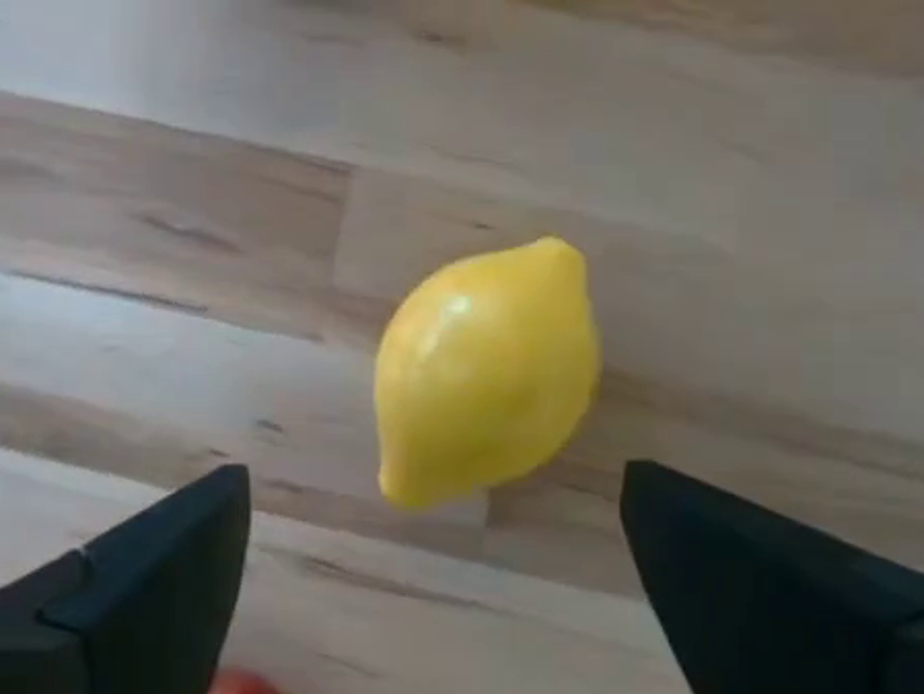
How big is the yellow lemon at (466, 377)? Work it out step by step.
Real size ≈ 4.6 cm
Endpoints: (378, 400), (597, 343)
Size in pixels = √((597 − 378)² + (400 − 343)²) = 226 px
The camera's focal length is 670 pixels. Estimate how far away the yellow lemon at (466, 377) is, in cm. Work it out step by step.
Depth = focal length × real size ÷ size in pixels = 670 × 4.6 ÷ 226 = 13.6 cm
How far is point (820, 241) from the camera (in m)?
0.16
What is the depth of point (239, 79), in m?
0.16
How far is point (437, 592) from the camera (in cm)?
17.0
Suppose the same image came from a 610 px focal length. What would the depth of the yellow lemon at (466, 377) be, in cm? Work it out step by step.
Depth = focal length × real size ÷ size in pixels = 610 × 4.6 ÷ 226 = 12.4 cm
